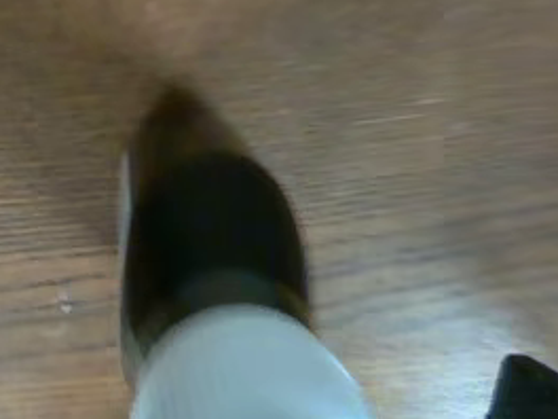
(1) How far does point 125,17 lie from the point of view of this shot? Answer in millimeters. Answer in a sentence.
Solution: The depth of point 125,17 is 166 millimeters.
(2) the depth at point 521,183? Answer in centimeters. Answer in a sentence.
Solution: The distance from the camera to point 521,183 is 20.4 centimeters.
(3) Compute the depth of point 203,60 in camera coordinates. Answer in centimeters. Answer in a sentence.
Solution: From where the picture was taken, point 203,60 is about 17.4 centimeters away.
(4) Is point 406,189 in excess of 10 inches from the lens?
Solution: No
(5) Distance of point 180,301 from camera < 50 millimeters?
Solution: No
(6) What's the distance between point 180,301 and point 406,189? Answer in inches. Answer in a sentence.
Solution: distance from point 180,301 to point 406,189 is roughly 4.5 inches
